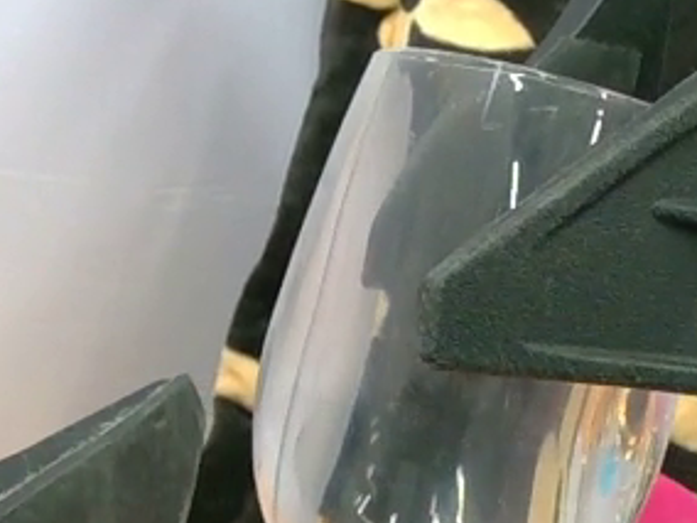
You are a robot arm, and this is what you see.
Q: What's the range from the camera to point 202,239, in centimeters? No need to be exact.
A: 66 centimeters
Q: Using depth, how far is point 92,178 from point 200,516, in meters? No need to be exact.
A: 0.23 meters
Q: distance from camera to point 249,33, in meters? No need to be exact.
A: 0.61 meters
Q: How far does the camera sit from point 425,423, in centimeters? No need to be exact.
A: 13 centimeters
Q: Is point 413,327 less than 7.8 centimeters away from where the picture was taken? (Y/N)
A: N
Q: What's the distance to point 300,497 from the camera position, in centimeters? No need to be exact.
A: 14 centimeters
